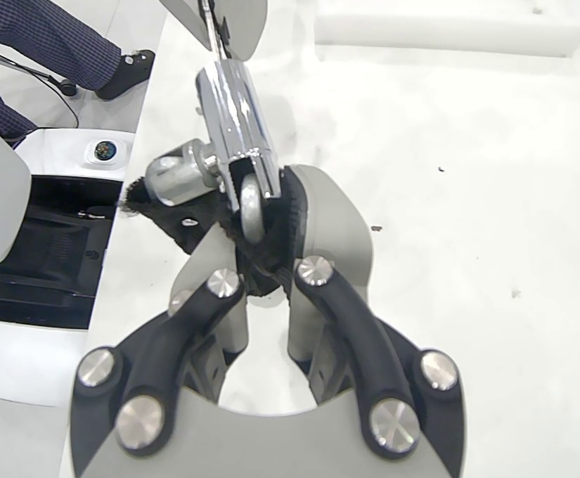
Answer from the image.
(1) depth check: the spot at column 387, row 223 beyond the spot at column 112, row 215? Reply YES or NO.
Solution: NO.
(2) depth from camera for the spot at column 7, row 235
Solution: 404 mm.
(3) From the viewpoint of this shot, is the spot at column 61, row 158 under 2000 mm away? Reply YES or NO.
Solution: YES.
(4) Distance, the spot at column 61, row 158 to the spot at column 112, row 215?
Solution: 170 mm.
(5) By how much does the camera's distance to the spot at column 17, row 135 exceed its distance to the spot at column 397, row 213?
Solution: 474 mm.
